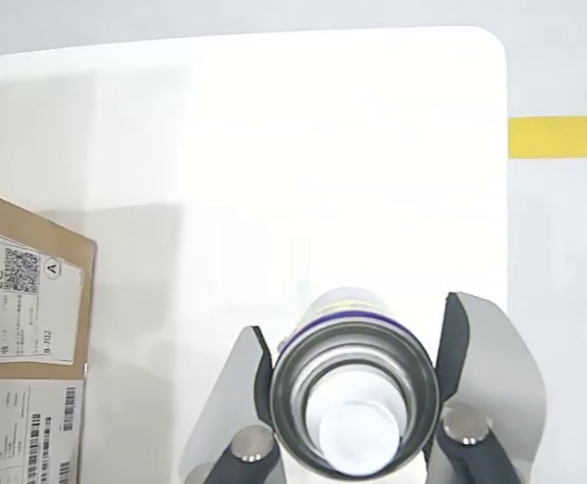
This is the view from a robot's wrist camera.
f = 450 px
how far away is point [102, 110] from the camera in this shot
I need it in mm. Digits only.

424

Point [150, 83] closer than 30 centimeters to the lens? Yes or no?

no

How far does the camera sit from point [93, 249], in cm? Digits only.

39

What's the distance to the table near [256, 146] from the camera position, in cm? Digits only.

38

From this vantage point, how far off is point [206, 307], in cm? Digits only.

36

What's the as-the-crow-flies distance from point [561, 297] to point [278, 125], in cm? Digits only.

75

